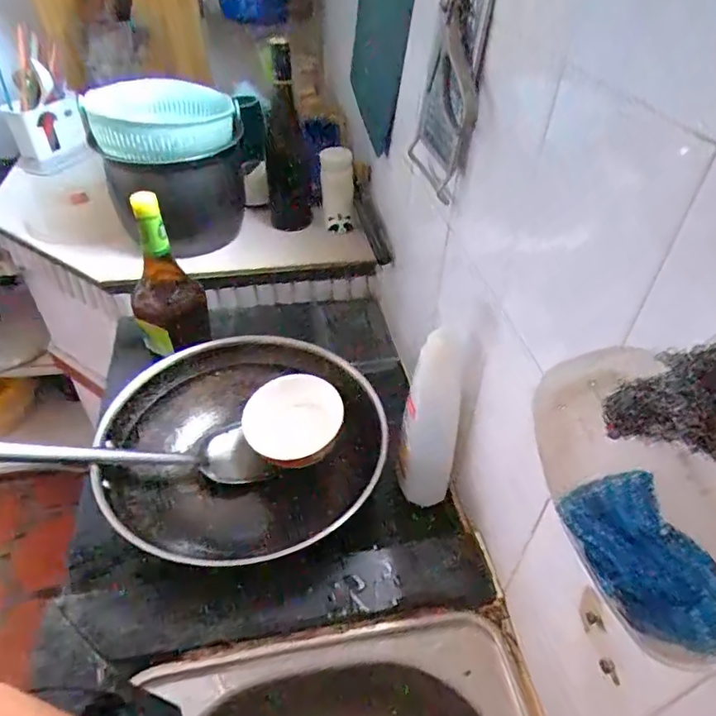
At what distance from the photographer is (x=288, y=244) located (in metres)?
0.942

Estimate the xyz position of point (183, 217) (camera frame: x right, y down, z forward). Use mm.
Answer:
(-310, -251, 951)

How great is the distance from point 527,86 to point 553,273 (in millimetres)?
298

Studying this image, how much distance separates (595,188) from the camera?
697 millimetres

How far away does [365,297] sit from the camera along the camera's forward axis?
948 mm

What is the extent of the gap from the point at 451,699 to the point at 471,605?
0.090m

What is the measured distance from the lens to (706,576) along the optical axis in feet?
0.786

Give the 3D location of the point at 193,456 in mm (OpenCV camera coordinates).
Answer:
(-201, 121, 656)

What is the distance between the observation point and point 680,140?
66.1 centimetres

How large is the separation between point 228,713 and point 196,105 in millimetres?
914

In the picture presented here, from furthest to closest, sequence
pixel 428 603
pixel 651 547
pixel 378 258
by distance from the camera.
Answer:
pixel 378 258, pixel 428 603, pixel 651 547

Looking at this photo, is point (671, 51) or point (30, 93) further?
point (30, 93)

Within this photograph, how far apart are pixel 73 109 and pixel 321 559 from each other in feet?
3.150

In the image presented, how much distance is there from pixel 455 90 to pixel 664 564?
0.445 m

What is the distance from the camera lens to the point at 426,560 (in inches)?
22.99

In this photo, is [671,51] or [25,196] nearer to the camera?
[671,51]

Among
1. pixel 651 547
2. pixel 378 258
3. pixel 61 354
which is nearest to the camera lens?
pixel 651 547

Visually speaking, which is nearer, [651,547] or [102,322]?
[651,547]

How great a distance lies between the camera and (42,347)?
123.7 centimetres

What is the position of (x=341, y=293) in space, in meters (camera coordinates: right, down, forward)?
(-0.030, -0.112, 0.935)

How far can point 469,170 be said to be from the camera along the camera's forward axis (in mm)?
604

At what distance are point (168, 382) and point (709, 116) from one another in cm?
74.4

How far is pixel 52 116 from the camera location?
3.494ft
